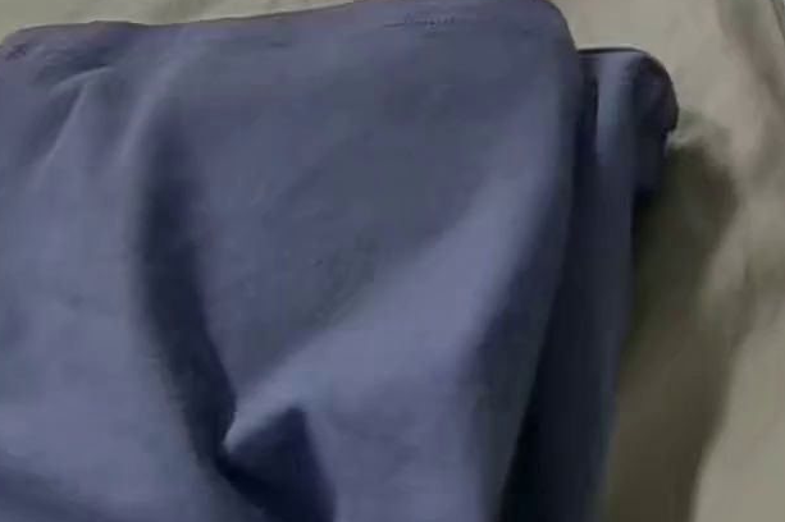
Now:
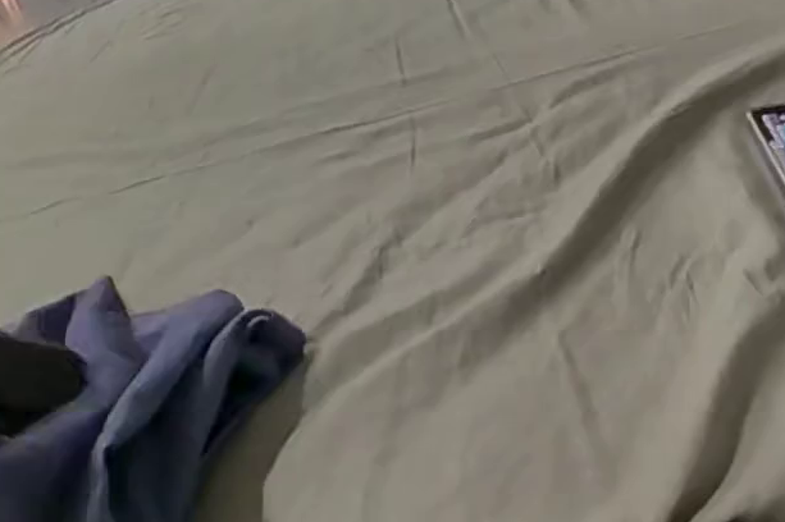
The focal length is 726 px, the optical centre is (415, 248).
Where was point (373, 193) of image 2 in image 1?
out of view
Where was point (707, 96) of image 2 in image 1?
out of view
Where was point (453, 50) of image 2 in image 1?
out of view
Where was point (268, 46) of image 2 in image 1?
out of view
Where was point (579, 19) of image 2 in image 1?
out of view
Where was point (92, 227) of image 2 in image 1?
out of view
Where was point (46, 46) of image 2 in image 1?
out of view
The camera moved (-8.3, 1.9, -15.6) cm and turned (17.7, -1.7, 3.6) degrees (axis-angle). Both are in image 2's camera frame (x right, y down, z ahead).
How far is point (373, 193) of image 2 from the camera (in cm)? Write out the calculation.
Match in image 1: out of view, so can't triangulate
Depth ~ 45.3 cm
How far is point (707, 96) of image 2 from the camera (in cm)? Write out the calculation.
Match in image 1: out of view, so can't triangulate
Depth ~ 43.3 cm
